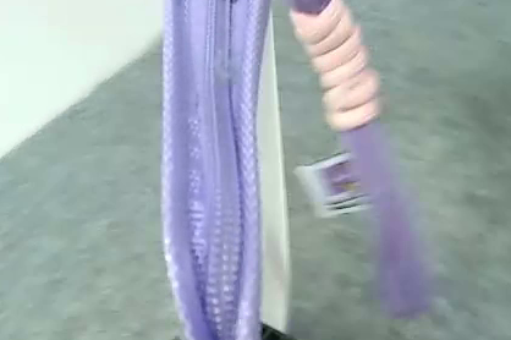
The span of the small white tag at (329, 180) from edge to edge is 3 cm.
